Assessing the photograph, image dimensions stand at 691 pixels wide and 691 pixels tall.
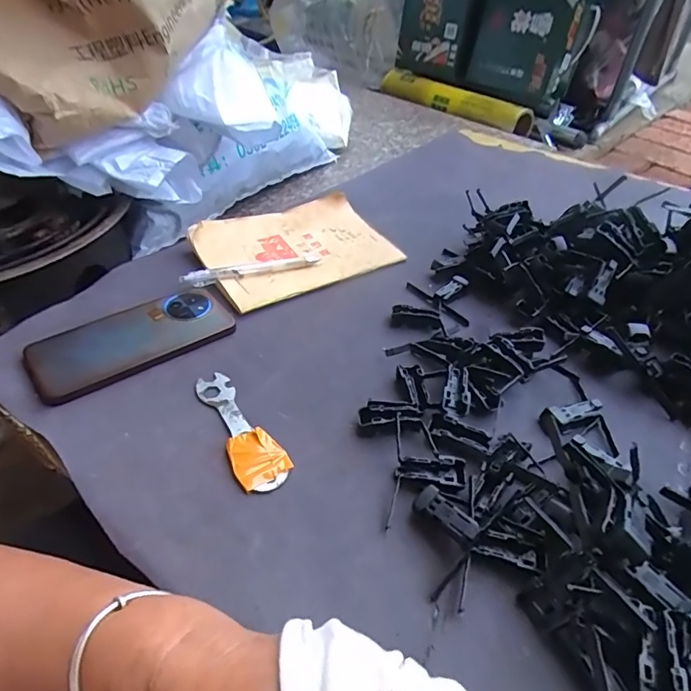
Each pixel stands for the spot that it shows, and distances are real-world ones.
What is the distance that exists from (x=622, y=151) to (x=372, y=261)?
0.964 m

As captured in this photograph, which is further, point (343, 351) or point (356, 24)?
point (356, 24)

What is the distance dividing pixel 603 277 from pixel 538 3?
2.989 feet

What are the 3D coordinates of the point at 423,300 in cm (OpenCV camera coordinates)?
(8.3, -4.7, 51.7)

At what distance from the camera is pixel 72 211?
0.569 m

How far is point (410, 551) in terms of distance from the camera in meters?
0.315

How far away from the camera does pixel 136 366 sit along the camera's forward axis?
1.359 ft

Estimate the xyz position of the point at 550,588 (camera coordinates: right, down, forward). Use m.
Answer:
(0.119, 0.141, 0.283)

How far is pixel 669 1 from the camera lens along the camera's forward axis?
105.2cm

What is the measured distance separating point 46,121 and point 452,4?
3.453ft

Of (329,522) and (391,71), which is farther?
(391,71)

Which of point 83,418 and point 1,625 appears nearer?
point 1,625

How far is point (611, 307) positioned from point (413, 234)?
0.791 ft

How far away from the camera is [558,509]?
0.303 meters

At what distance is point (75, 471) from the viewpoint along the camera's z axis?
1.105 feet

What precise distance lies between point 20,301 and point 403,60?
1.129 metres

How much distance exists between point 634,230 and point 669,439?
0.213m

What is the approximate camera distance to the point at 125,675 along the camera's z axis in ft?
0.687

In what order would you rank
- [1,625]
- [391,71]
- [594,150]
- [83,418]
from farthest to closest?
[391,71]
[594,150]
[83,418]
[1,625]

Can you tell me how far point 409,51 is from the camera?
1.260 m

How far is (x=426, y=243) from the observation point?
0.595 meters

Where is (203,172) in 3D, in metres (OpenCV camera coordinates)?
(-0.194, -0.237, 0.668)

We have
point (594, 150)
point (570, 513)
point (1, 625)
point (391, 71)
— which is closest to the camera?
point (1, 625)
